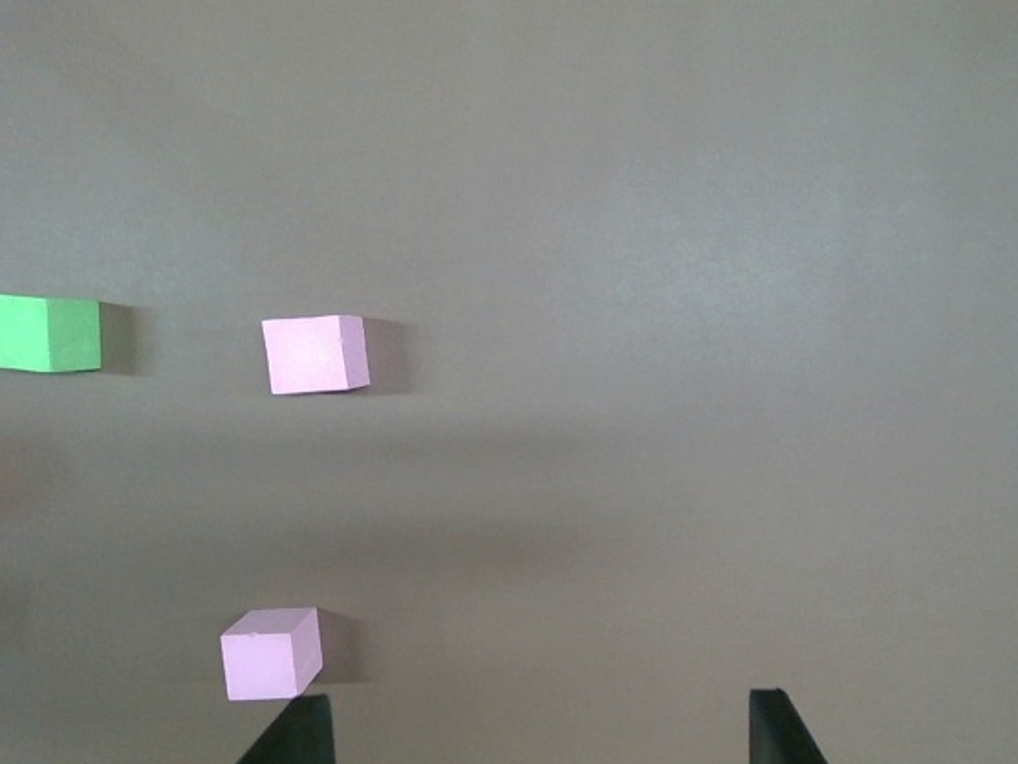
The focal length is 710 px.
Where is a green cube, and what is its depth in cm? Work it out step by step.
Position in the image: (52, 334)
Endpoints: (51, 297), (51, 372)
Size in pixels = 372 - 297 = 75 px
True size ~ 5.9 cm
Distance = focal length * true size / size in pixels = 710 * 5.9 / 75 = 55.9 cm
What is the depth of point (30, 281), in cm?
62.0
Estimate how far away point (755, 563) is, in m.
0.639
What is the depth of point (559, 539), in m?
0.641
